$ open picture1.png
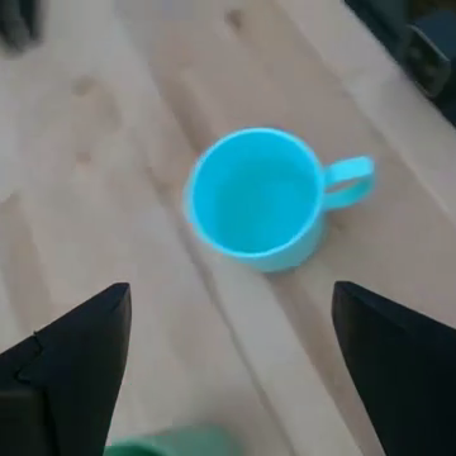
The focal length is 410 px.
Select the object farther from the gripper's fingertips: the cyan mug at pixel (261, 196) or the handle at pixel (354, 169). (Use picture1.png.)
cyan mug
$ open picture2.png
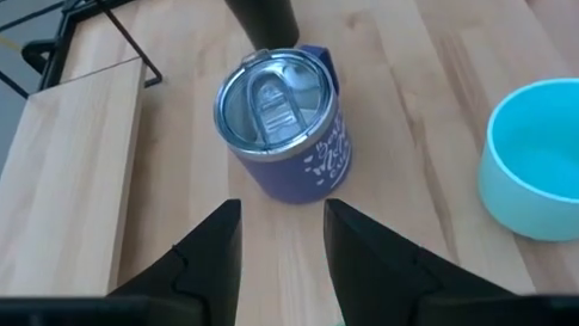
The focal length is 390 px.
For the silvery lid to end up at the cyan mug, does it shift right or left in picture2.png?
right
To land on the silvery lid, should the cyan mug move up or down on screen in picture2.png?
up
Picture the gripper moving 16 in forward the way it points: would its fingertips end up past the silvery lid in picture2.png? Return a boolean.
True
